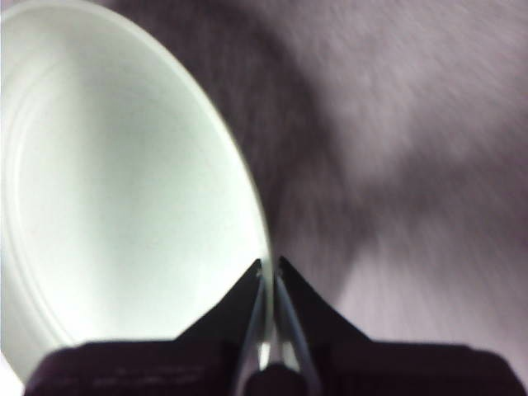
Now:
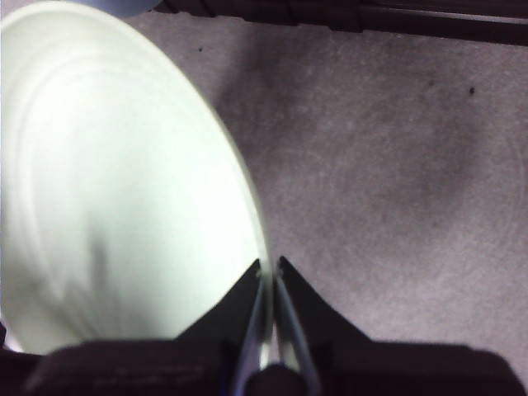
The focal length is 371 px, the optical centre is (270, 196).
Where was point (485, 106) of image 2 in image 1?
out of view
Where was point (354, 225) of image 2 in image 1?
hidden
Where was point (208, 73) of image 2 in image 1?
[156, 28]
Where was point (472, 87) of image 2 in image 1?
out of view
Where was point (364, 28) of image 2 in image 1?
out of view
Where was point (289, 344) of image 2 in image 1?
on the gripper
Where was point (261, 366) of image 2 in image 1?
moved
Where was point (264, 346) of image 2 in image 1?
moved
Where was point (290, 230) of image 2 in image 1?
hidden
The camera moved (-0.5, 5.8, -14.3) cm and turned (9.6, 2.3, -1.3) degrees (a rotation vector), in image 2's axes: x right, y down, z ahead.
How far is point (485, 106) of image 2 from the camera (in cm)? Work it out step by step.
Match in image 1: out of view, so can't triangulate
Depth by eye ~ 22.7 cm
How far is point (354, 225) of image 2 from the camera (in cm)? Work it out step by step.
Match in image 1: hidden, so can't triangulate
Depth by eye ~ 26.4 cm
